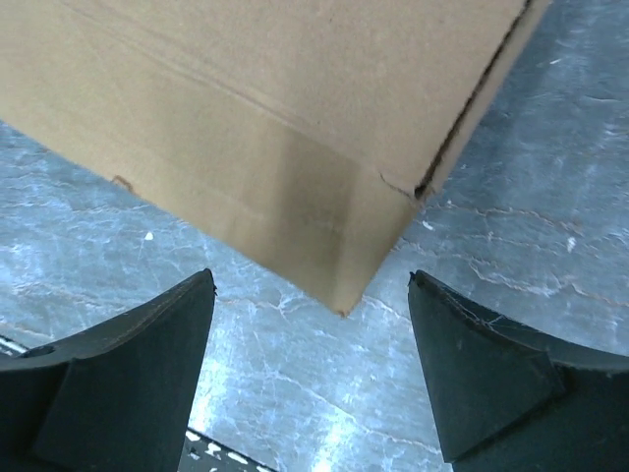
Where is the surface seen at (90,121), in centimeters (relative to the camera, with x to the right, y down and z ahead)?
(-8.0, -4.1, 13.6)

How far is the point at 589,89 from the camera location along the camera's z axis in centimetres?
14.3

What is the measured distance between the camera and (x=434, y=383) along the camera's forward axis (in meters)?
0.12

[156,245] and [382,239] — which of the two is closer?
[382,239]

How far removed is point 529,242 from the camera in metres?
0.17

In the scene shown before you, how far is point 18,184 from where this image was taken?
224 mm

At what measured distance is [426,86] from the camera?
9.9cm

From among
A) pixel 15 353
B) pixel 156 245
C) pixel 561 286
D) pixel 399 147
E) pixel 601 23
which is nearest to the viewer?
pixel 399 147

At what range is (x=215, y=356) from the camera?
22.8 centimetres

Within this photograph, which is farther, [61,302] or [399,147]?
[61,302]

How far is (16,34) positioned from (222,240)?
9.7 centimetres

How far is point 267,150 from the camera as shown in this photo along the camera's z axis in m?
0.12

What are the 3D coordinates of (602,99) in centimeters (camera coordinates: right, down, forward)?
(10.9, -5.2, 14.3)

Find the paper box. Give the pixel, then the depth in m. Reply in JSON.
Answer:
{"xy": [295, 118], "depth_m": 0.111}

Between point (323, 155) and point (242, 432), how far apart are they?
0.20 metres

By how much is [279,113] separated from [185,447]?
0.25 meters

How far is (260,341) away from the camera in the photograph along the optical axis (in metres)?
0.22

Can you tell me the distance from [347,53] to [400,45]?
14 millimetres
